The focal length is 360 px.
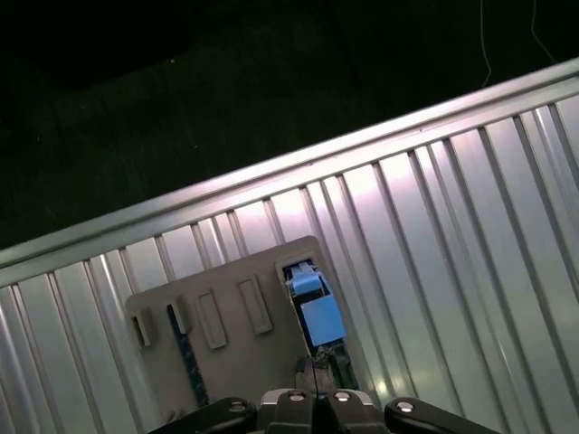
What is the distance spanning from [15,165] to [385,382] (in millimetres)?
1354

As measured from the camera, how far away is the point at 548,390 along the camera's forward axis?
1.204ft

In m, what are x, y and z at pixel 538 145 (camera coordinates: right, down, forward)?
(0.262, -0.080, 0.373)

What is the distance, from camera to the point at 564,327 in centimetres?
36.8

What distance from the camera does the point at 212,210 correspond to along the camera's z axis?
371mm

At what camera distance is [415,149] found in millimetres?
374

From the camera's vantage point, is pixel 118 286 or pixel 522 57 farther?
pixel 522 57

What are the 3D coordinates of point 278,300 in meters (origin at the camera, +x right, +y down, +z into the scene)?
(-0.011, 0.080, 0.359)

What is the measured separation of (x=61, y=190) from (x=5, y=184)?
0.189 meters

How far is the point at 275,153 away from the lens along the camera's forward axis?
3.907 ft

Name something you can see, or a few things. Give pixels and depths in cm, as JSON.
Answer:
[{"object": "ribbed metal table", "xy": [434, 226], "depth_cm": 37.2}, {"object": "grey fixture plate", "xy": [240, 371], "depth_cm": 35.8}, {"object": "disk", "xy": [312, 308], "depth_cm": 21.3}]

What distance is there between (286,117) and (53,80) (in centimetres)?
79.2

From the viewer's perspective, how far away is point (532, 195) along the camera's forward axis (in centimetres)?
37.1

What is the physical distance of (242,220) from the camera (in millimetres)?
370

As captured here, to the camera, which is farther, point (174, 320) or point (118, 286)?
point (118, 286)

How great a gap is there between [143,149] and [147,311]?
96.6 cm

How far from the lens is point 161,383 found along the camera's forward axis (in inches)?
14.08

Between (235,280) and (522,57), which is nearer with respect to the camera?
(235,280)
